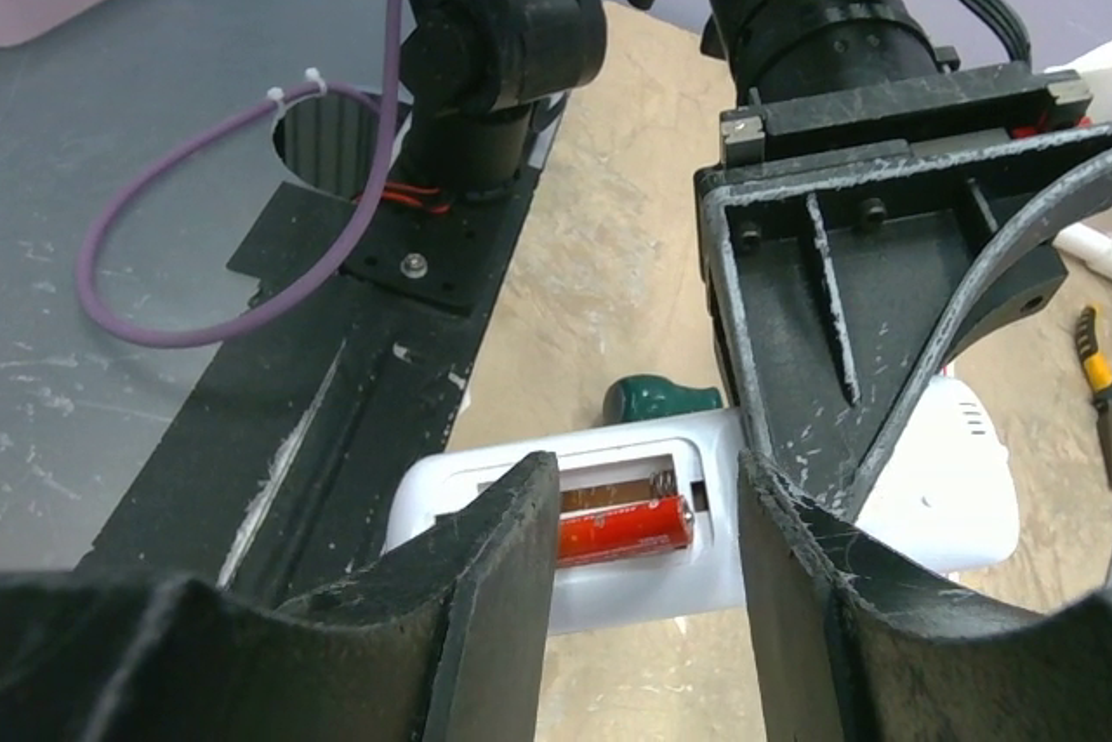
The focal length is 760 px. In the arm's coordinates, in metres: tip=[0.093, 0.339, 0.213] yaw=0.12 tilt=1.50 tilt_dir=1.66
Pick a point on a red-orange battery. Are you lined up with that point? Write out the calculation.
Red-orange battery: at (642, 529)
Where the gripper would land if lowered vertically: (625, 504)
Offset right in the image ≈ 0.003 m
Offset up in the image ≈ -0.005 m
Image right, in the arm's axes = (cos(yaw), sin(yaw)) = (cos(0.12), sin(0.12)) = (0.993, 0.120)
Image up, in the arm's axes = (-sin(yaw), cos(yaw)) = (-0.120, 0.993)
Move = offset right · image right + offset up · image up = 0.003 · (0.993, 0.120) + (-0.005) · (-0.120, 0.993) = (0.004, -0.005) m
New position = tip + move = (0.093, 0.339) + (0.004, -0.005) = (0.097, 0.334) m
Length of the move = √(0.004² + (-0.005)²) = 0.006 m
Lined up (within 0.02 m)? 0.006 < 0.02, so yes
